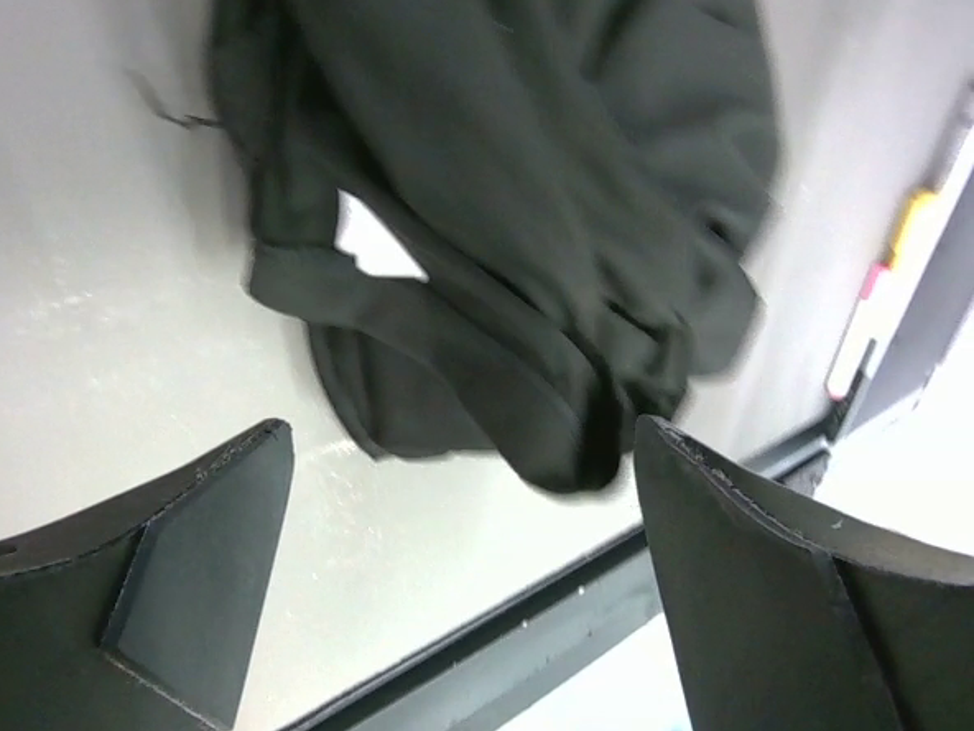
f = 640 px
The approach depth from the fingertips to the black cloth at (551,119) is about 0.068 meters.
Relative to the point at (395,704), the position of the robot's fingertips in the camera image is higher.
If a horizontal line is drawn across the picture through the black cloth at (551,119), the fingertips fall below it.
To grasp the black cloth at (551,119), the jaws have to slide right.
